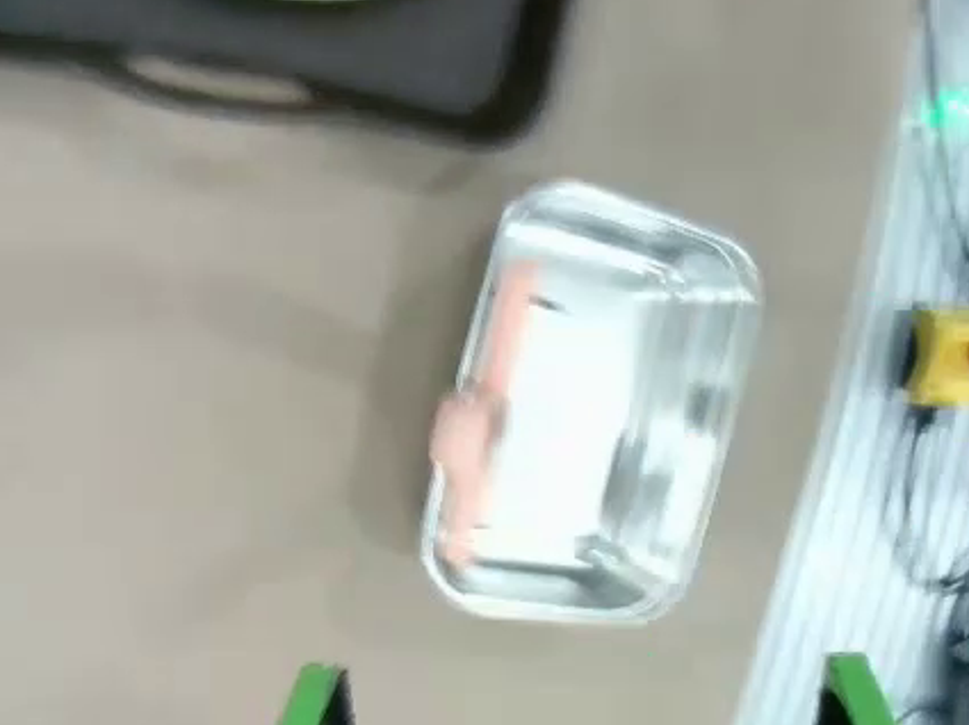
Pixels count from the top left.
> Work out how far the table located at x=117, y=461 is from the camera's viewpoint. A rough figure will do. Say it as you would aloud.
thirty-three centimetres
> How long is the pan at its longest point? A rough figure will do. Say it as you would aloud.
nineteen centimetres
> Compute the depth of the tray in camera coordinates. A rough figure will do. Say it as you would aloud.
thirty-three centimetres
